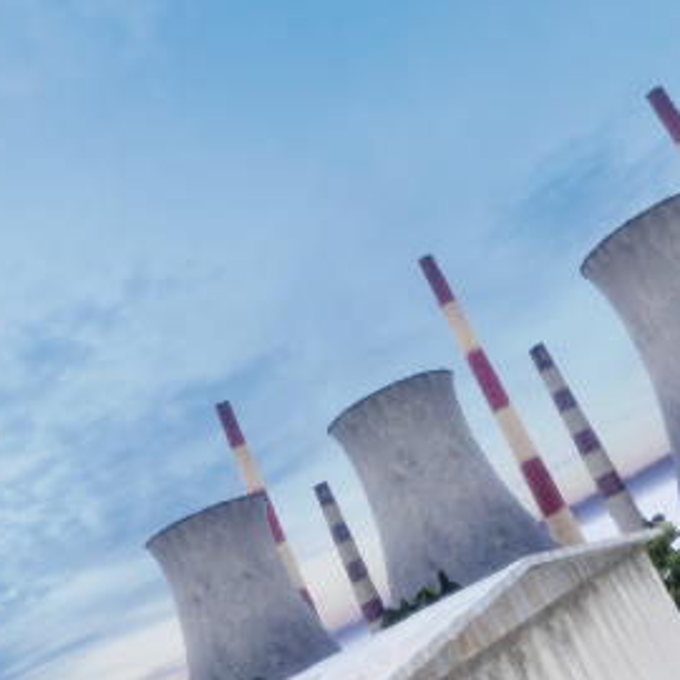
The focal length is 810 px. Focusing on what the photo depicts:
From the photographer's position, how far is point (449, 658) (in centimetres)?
1270

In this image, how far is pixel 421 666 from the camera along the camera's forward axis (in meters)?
11.2

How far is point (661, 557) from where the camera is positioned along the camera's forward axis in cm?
3781

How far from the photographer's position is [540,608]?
615 inches

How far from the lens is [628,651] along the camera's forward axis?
17.5 m

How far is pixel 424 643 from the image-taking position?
11.7 meters
